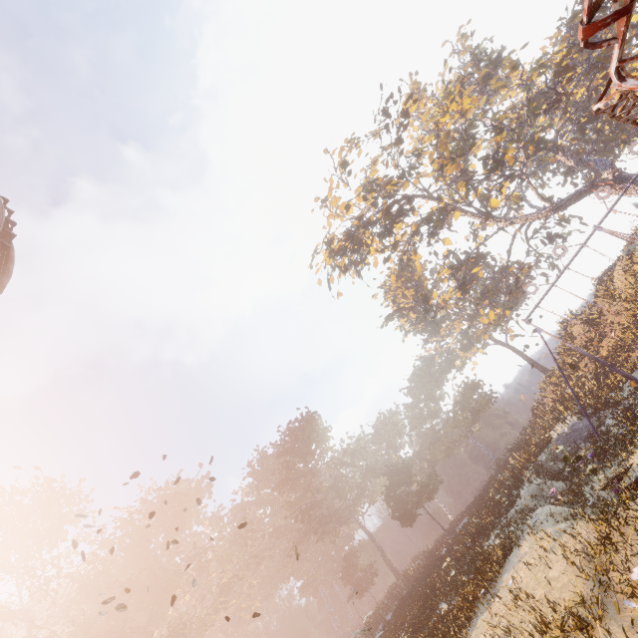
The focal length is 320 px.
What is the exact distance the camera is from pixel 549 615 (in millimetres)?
6969

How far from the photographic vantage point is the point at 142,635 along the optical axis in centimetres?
3394

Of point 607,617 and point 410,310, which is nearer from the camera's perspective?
point 607,617

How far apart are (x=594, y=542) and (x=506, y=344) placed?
164ft

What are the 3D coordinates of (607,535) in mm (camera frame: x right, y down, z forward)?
(6308, 4739, 6973)

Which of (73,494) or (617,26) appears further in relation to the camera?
(73,494)

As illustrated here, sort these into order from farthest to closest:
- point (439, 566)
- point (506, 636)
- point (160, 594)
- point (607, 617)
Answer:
point (160, 594) > point (439, 566) > point (506, 636) > point (607, 617)

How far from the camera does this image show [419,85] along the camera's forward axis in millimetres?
42719

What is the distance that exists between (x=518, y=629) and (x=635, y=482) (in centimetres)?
491

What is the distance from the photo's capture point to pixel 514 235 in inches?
1182

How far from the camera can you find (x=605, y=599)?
6141 mm

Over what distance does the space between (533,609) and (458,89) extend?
134 feet

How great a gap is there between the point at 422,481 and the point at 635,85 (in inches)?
1529

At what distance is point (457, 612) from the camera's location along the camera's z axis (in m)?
11.2

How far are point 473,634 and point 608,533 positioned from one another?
5120mm

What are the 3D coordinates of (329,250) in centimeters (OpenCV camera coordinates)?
(87, -570, 2662)

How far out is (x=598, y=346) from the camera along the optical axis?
87.4 feet

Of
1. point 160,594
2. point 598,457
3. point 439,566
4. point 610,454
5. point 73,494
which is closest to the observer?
point 610,454

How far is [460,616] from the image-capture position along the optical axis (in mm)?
10055

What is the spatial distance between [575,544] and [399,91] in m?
26.9

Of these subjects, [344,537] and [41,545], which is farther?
[344,537]

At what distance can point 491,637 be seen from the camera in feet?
26.2

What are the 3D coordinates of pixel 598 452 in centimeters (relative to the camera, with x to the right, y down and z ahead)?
(1302, 620, 1485)
